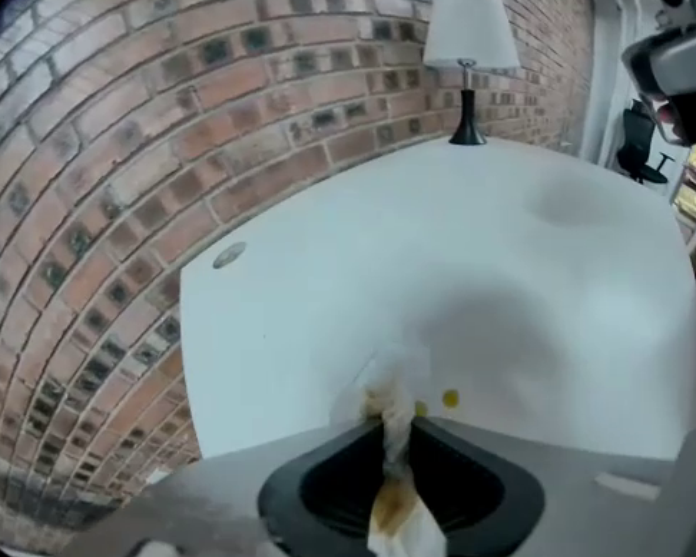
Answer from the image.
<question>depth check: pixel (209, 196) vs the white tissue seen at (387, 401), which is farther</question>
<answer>pixel (209, 196)</answer>
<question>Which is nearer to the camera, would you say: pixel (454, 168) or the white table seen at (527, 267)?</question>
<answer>the white table seen at (527, 267)</answer>
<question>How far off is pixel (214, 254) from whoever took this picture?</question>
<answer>around 34.7 centimetres</answer>
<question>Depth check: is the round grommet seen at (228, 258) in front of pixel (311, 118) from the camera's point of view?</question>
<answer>yes</answer>
